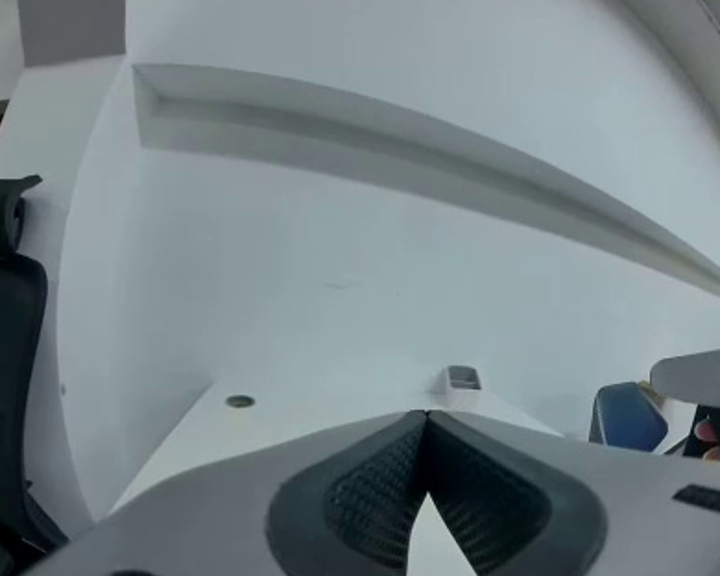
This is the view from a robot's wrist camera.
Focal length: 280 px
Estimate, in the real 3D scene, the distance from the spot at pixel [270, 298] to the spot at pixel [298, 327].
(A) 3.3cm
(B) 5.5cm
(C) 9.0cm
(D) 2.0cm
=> (C)
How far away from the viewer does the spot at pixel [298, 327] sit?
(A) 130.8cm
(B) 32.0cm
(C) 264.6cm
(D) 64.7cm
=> (D)
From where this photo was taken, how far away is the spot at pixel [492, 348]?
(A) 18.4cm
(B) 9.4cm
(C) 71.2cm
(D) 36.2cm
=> (C)
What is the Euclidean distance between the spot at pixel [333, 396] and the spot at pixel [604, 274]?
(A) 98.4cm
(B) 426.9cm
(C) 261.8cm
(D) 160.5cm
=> (A)
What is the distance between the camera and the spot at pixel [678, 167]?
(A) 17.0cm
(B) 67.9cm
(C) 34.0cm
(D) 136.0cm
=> (B)
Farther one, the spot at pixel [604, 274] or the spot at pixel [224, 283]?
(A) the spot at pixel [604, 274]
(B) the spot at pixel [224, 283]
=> (A)
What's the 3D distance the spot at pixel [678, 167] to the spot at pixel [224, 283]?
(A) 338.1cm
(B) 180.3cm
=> (B)
